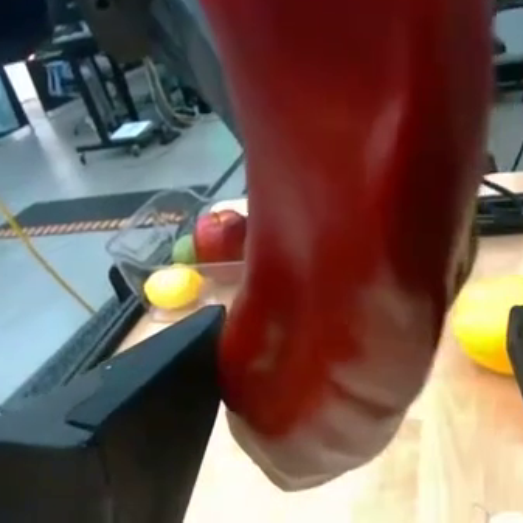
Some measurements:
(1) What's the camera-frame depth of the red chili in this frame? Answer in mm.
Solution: 56 mm
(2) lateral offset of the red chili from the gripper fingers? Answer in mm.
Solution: left: 7 mm
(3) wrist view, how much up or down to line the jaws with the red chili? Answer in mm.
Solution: up: 58 mm
